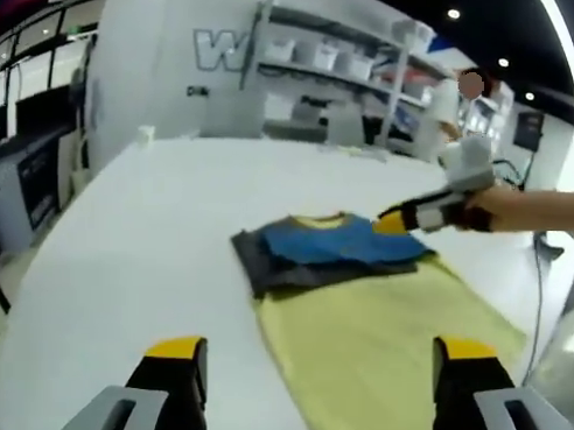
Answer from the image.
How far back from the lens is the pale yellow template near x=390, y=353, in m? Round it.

0.24 m

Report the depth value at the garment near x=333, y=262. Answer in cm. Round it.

37 cm

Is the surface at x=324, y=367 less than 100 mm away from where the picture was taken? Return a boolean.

false

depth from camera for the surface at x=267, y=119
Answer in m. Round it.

2.17 m

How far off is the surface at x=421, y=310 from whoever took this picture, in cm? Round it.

30 cm

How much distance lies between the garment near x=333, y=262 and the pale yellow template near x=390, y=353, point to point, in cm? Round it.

16 cm

